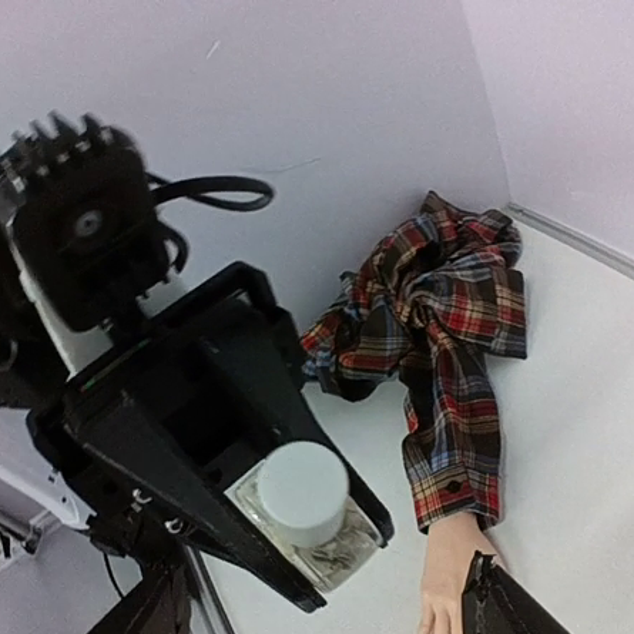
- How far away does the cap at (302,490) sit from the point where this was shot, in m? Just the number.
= 0.086
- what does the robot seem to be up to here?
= it looks like it's handing over or moving an item it's gripping.
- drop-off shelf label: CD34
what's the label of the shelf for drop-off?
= the drop-off shelf is labelled CD34.
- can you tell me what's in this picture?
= a black robot gripper is holding a clear container with a white cap over a white surface, with a bunched-up plaid shirt and a hand sticking out of its sleeve nearby.
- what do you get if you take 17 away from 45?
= 28
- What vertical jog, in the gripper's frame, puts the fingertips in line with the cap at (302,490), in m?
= up 0.025
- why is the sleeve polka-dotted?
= it isn't, it's plaid.
